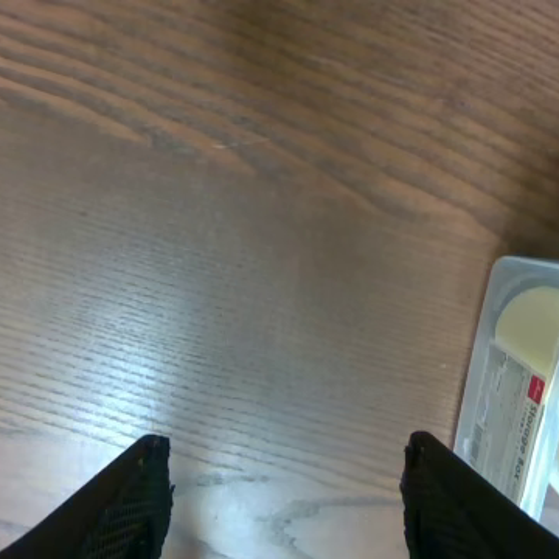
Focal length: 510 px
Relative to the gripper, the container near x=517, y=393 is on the right.
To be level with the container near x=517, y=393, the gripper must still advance 14 centimetres.
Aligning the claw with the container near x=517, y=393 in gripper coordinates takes 12 centimetres right and 9 centimetres down.
